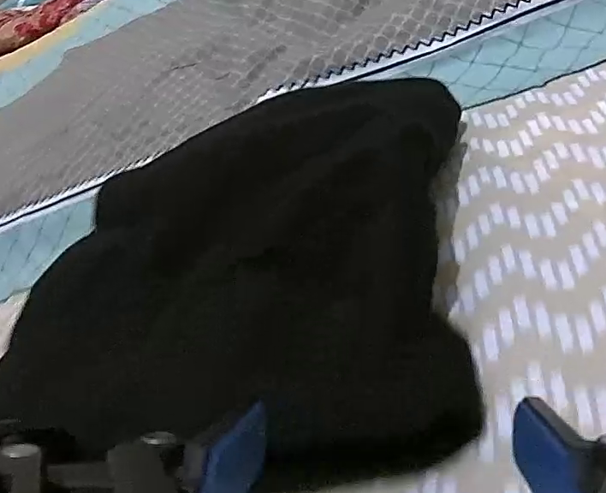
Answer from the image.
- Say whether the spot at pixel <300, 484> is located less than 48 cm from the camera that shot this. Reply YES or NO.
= YES
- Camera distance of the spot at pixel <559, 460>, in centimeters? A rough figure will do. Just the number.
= 9
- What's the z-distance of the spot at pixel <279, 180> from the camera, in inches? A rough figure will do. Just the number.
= 10
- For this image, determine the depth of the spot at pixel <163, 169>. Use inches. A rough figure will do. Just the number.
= 12
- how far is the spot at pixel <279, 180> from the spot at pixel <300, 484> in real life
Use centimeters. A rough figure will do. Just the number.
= 12
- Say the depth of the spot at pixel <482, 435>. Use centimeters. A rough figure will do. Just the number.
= 18
